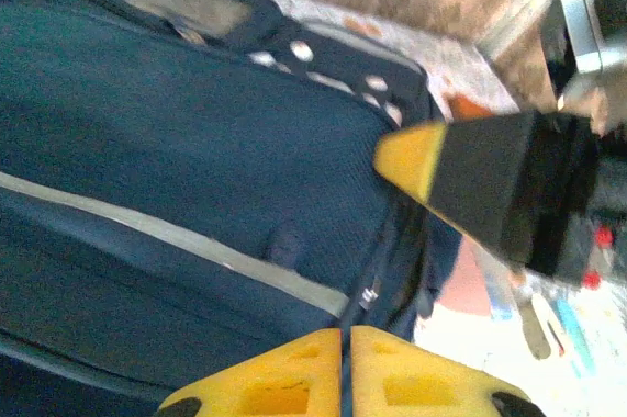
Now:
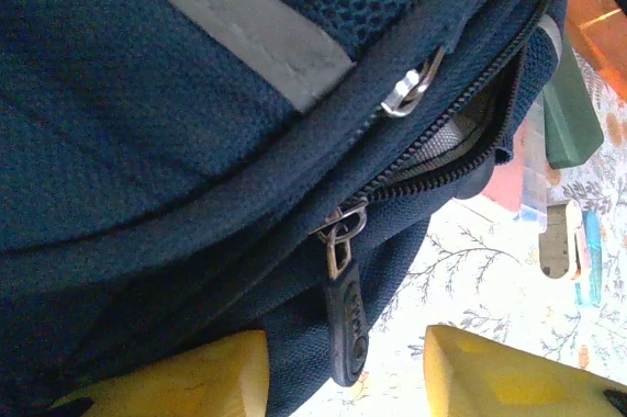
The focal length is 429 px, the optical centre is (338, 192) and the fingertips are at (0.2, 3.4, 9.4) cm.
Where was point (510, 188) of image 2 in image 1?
[478, 300]
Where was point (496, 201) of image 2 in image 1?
[470, 313]
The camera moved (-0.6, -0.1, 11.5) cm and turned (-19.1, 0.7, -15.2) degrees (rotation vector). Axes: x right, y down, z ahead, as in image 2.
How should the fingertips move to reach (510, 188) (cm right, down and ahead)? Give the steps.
Same point in image 1: (478, 300)
Lens distortion: small
Without the rotation = (478, 300) rotated by (19.1, -0.7, 15.2) degrees = (454, 187)
Shift in x = 454 - 510 = -56 px
Pixels from centre = 454 - 338 = 116 px
Depth = (focal length × move right - pixels from centre × move ahead) / shift = (429 × (-0.6) - 116 × 11.5) / (-56) = (-257.4 - 1334) / (-56) = -1591.4 / (-56) = 28.4 cm
Right of the camera = (x - centre x) × depth / focal length = (510 - 338) × 28.4 / 429 = 11.4 cm
Down from the camera = (y - centre y) × depth / focal length = (188 - 192) × 28.4 / 429 = -0.3 cm
From the fingertips = (right, down, depth) - fingertips = (11.4, -0.3, 28.4) - (0.2, 3.4, 9.4) = (11.2, -3.7, 19.0) cm
Between the fingers? no
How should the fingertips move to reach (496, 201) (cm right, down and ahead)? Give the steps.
Same point in image 1: (470, 313)
Lens distortion: small
Without the rotation = (470, 313) rotated by (19.1, -0.7, 15.2) degrees = (442, 196)
Shift in x = 442 - 496 = -54 px
Pixels from centre = 442 - 338 = 104 px
Depth = (focal length × move right - pixels from centre × move ahead) / shift = (429 × (-0.6) - 104 × 11.5) / (-54) = (-257.4 - 1196) / (-54) = -1453.4 / (-54) = 26.9 cm
Right of the camera = (x - centre x) × depth / focal length = (496 - 338) × 26.9 / 429 = 9.9 cm
Down from the camera = (y - centre y) × depth / focal length = (201 - 192) × 26.9 / 429 = 0.6 cm
From the fingertips = (right, down, depth) - fingertips = (9.9, 0.6, 26.9) - (0.2, 3.4, 9.4) = (9.7, -2.8, 17.5) cm
Between the fingers? no
